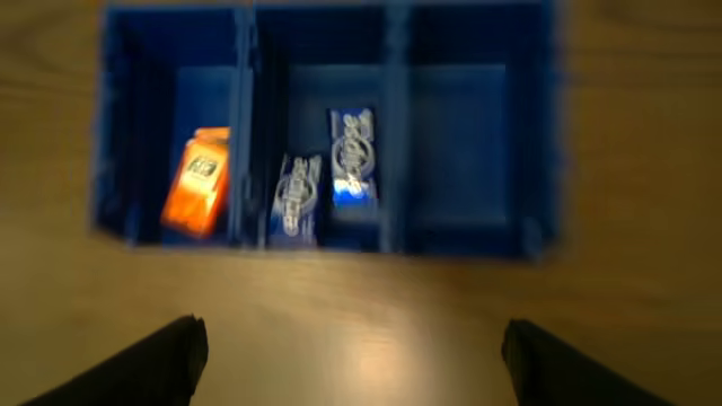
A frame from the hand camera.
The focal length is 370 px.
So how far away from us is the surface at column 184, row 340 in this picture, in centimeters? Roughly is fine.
8 cm
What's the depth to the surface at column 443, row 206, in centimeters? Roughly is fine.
30 cm
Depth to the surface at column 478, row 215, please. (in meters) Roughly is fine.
0.30 m
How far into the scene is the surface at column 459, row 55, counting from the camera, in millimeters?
291 mm
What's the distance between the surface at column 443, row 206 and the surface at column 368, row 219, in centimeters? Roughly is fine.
6 cm
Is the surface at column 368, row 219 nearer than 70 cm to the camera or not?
Yes
